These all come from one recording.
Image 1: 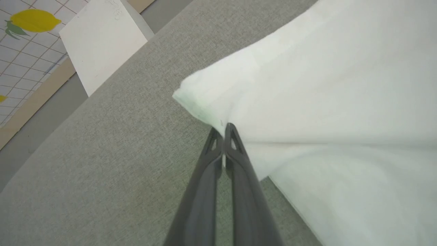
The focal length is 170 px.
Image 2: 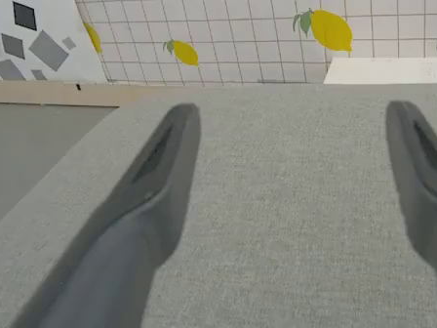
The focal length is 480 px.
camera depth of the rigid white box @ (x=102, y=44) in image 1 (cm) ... 45
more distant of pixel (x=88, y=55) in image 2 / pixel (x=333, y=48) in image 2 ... pixel (x=88, y=55) in image 2
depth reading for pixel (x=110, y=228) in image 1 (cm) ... 14
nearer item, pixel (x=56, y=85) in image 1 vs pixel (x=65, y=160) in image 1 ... pixel (x=65, y=160) in image 1
